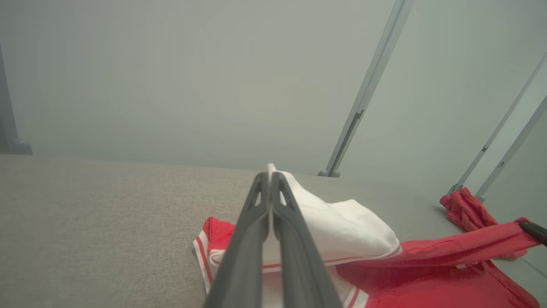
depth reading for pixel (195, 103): 575 millimetres
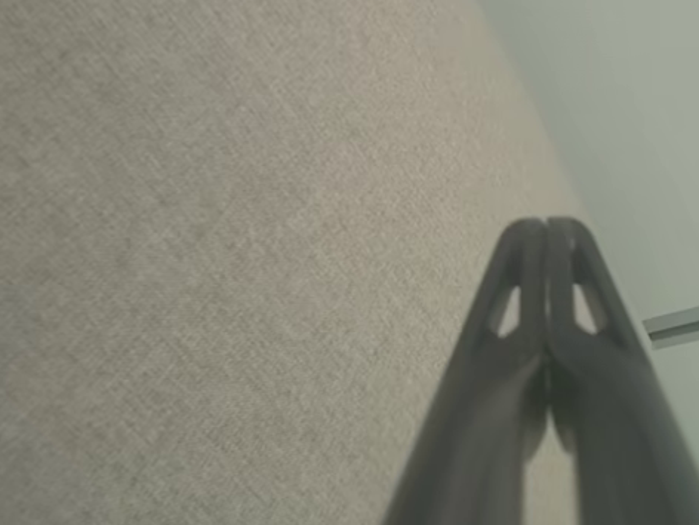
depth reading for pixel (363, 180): 272 millimetres
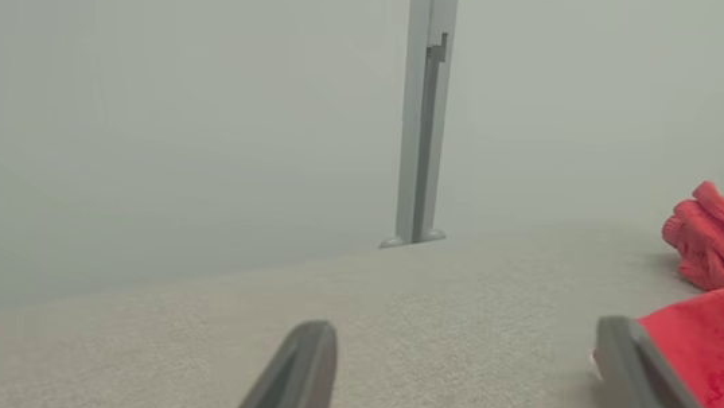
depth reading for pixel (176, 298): 428 millimetres
